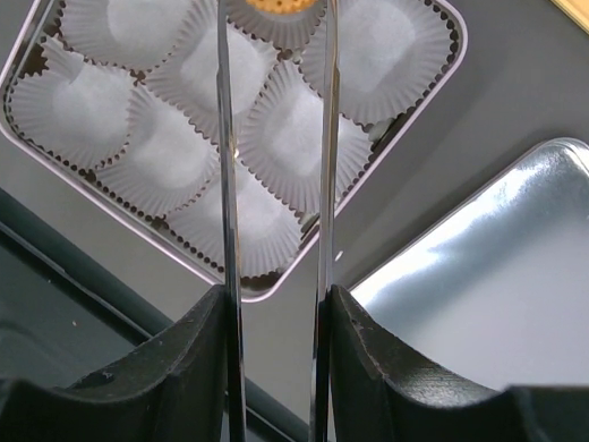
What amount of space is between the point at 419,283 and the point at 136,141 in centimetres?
20.1

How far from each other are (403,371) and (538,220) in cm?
24.1

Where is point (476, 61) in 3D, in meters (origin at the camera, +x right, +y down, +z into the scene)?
(0.105, -0.092, 0.257)

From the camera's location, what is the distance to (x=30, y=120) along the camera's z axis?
0.248 m

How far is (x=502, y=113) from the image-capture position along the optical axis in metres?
0.263

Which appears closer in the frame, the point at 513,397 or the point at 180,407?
the point at 513,397

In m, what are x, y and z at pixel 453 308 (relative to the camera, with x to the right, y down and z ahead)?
(0.108, 0.060, 0.300)

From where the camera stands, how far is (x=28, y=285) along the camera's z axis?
1.073 ft

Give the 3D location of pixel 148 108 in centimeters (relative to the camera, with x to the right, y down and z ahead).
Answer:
(-8.2, -6.4, 25.1)

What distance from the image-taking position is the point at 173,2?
24.3 centimetres

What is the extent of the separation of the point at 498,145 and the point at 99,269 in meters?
0.285

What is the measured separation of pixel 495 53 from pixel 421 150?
6.6 cm

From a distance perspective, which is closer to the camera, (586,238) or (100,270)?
(586,238)

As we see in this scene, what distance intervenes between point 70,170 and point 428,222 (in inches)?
8.59

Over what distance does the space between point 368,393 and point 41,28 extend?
0.256 m

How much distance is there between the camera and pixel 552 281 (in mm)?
287

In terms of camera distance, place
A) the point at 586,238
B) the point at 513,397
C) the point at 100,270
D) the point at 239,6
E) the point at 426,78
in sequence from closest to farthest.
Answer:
the point at 513,397
the point at 239,6
the point at 426,78
the point at 586,238
the point at 100,270

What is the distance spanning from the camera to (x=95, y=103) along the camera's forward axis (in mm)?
261

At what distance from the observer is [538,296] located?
0.291m

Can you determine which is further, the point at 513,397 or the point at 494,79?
the point at 494,79

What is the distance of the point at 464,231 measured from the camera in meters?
0.284

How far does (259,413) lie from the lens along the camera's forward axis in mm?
347

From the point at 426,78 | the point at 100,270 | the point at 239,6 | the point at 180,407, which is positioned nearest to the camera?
the point at 180,407
